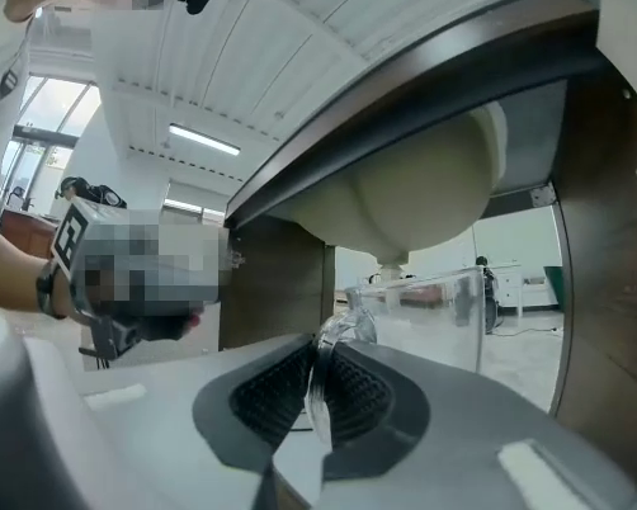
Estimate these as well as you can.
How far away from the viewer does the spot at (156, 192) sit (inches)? 133.5 in
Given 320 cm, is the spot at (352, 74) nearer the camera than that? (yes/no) Yes
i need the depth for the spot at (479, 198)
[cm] 26.7 cm
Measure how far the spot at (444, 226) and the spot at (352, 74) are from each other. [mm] 2541 mm
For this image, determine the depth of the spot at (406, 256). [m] 0.387 m
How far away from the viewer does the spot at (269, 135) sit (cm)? 287.6 cm
